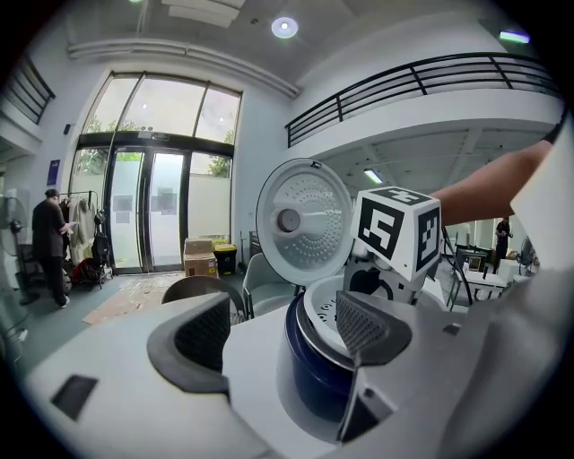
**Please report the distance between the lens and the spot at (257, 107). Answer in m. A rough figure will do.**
3.24 metres

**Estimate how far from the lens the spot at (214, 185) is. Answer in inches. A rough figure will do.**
121 inches

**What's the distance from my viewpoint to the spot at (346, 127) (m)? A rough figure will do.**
2.16 metres

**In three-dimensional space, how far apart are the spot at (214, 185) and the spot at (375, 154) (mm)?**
3941 millimetres

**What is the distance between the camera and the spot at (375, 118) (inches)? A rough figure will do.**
67 inches

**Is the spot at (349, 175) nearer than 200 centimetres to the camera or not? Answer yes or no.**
no

